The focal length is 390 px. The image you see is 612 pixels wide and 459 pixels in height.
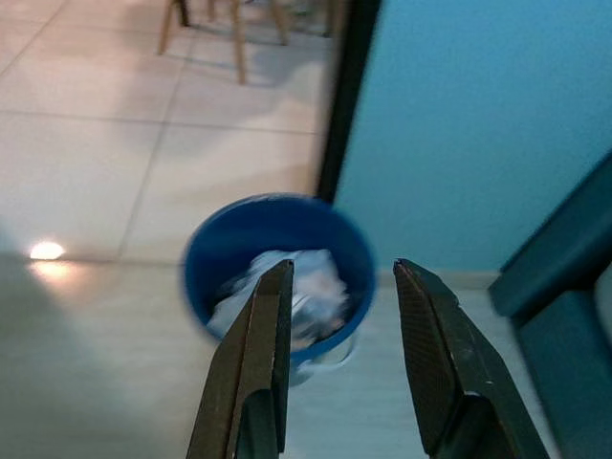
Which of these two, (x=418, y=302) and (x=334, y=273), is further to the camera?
(x=334, y=273)

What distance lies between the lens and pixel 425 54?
1.515 feet

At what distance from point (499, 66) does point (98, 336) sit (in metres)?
0.847

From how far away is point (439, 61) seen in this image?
1.537ft

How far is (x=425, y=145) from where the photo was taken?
22.64 inches

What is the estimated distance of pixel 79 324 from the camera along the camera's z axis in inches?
31.39

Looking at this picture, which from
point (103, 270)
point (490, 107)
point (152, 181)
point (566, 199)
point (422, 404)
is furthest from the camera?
point (152, 181)

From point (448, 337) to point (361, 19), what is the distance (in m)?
0.446

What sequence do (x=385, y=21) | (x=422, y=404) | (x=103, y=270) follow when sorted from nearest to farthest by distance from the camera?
(x=422, y=404)
(x=385, y=21)
(x=103, y=270)

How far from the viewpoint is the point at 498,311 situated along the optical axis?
87.5 cm

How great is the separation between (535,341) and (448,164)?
45.0 cm

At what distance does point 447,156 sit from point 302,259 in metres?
0.308

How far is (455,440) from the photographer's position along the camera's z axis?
0.234ft

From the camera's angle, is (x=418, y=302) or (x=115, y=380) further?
(x=115, y=380)

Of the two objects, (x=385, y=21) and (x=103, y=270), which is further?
(x=103, y=270)

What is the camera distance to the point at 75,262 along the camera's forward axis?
2.803 ft

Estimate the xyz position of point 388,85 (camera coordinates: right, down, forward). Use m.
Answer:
(0.104, -0.177, 0.495)

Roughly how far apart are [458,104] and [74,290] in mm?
821

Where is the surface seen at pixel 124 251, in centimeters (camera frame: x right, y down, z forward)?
(-41.6, 6.1, 88.1)

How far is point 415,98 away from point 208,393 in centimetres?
50.7

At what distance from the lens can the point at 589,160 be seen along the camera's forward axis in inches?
23.40

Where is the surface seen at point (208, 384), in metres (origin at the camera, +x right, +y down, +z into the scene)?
(-0.019, 0.030, 0.073)

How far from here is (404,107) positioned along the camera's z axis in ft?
1.712
